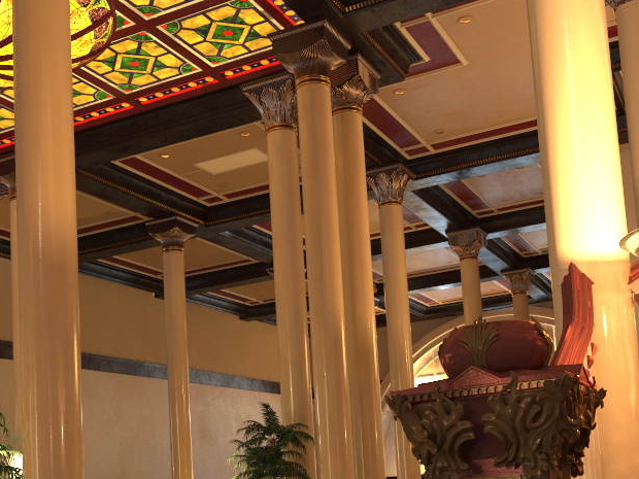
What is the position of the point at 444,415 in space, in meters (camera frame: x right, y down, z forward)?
(0.32, 0.43, 2.16)

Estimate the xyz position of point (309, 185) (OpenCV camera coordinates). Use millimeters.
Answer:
(-103, -521, 9290)

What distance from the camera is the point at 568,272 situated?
13.0 ft

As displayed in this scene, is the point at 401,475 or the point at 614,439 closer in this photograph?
the point at 614,439

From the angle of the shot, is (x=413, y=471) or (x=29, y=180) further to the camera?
(x=413, y=471)

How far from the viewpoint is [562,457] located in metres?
2.15

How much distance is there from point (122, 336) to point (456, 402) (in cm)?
1809

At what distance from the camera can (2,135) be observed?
12338 mm

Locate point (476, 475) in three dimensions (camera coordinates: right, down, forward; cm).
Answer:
(40, 59, 218)

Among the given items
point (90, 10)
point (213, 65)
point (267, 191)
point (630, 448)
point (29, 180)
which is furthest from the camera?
point (267, 191)

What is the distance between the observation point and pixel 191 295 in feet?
68.7

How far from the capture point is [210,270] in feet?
65.8

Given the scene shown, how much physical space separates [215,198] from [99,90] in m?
4.40

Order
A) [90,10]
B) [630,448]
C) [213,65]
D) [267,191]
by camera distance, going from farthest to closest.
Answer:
1. [267,191]
2. [213,65]
3. [90,10]
4. [630,448]

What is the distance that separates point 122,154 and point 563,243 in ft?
30.7

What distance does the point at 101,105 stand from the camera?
11669 millimetres

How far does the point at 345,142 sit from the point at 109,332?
10.7 meters

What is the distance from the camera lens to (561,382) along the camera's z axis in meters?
2.05

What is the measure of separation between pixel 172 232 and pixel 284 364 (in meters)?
5.88

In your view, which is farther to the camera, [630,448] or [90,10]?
[90,10]

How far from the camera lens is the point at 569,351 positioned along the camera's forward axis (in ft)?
11.1

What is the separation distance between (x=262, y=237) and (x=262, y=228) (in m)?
0.37

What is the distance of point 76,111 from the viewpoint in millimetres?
11810
